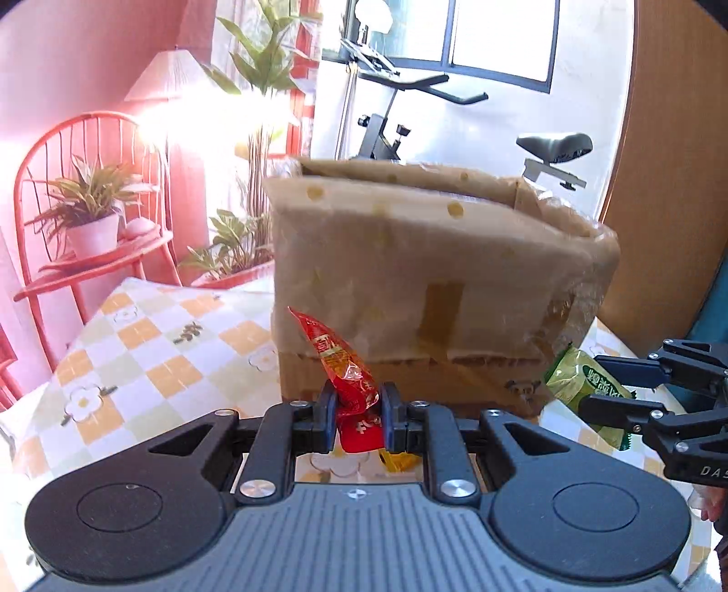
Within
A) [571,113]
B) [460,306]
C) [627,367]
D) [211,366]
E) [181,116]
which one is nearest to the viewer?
[627,367]

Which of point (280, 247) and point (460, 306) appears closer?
point (280, 247)

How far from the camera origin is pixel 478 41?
1.09 m

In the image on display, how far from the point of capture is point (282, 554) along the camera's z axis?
0.140ft

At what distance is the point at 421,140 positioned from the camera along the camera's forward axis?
1.35 m

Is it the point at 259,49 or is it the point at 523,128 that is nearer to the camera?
the point at 259,49

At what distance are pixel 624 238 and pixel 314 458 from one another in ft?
2.22

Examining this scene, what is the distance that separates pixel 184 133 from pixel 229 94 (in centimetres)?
16.2

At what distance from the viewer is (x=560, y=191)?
1022mm

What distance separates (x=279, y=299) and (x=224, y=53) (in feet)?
2.62

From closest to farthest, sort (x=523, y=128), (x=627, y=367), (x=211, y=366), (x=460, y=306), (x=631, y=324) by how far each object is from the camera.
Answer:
(x=627, y=367)
(x=460, y=306)
(x=211, y=366)
(x=631, y=324)
(x=523, y=128)

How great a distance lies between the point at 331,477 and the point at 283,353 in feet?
0.39

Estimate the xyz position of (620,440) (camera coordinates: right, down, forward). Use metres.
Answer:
(0.141, 0.071, 0.132)

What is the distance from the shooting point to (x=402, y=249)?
221 mm

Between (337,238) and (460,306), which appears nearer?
(337,238)

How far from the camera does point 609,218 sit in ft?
1.75

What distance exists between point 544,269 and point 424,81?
2.644 feet

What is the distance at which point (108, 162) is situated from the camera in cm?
55.6

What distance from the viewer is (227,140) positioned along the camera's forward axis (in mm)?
791

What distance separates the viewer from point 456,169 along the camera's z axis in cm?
37.9

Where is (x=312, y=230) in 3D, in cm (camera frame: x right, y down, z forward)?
(-2.9, -5.0, 21.4)

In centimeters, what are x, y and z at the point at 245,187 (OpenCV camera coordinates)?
(-33.1, -35.2, 91.7)

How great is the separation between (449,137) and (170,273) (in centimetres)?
117.0
